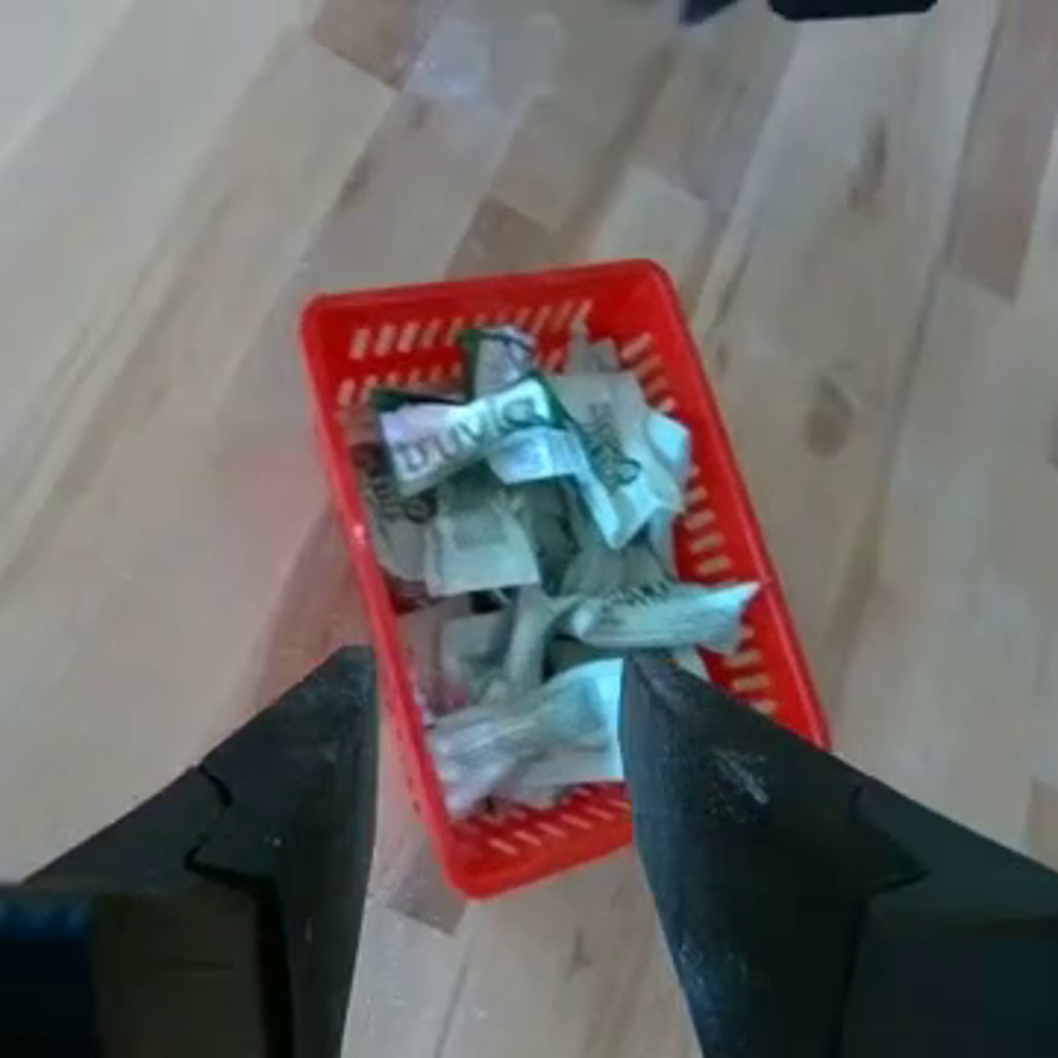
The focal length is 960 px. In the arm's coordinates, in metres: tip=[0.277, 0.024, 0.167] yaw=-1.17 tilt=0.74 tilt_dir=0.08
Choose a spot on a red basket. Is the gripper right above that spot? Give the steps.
Red basket: pixel (377, 333)
Where the gripper would land: (292, 807)
Offset right in the picture ≈ 0.008 m
Offset up in the picture ≈ 0.122 m
Picture right, in the arm's axes = (cos(yaw), sin(yaw)) = (cos(-1.17), sin(-1.17)) = (0.390, -0.921)
Picture up, in the arm's axes = (-sin(yaw), cos(yaw)) = (0.921, 0.390)
Move = offset right · picture right + offset up · picture up = 0.008 · (0.390, -0.921) + 0.122 · (0.921, 0.390) = (0.115, 0.040) m
Goal = tip + move = (0.277, 0.024) + (0.115, 0.040) = (0.392, 0.064) m
Distance to move = √(0.115² + 0.040²) = 0.122 m
Lined up (within 0.02 m)? 0.122 ≥ 0.02, so no
